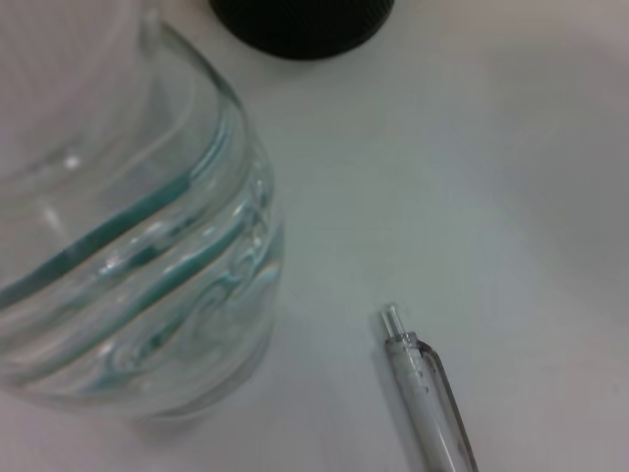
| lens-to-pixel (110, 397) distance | 192 millimeters |
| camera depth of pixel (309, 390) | 201 millimeters |
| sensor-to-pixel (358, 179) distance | 225 millimeters |
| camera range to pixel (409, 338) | 203 millimeters |
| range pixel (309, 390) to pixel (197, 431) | 38 millimeters |
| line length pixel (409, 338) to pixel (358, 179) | 62 millimeters |
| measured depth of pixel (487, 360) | 208 millimeters |
